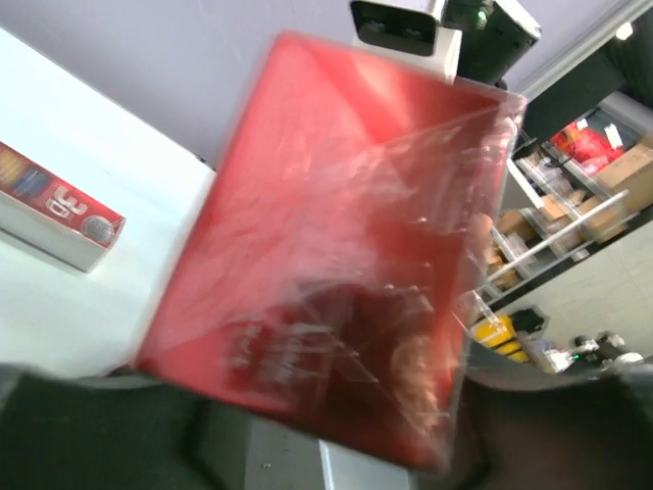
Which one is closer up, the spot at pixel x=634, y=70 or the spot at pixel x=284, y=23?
The spot at pixel x=284, y=23.

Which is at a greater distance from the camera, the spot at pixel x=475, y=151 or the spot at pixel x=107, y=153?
The spot at pixel x=107, y=153.

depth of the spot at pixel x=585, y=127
327.8 centimetres.

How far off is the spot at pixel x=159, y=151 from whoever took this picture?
62.4 centimetres.

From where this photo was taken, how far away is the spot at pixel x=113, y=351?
37.0 centimetres.

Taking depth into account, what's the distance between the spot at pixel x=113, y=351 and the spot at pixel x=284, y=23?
55.4 centimetres.

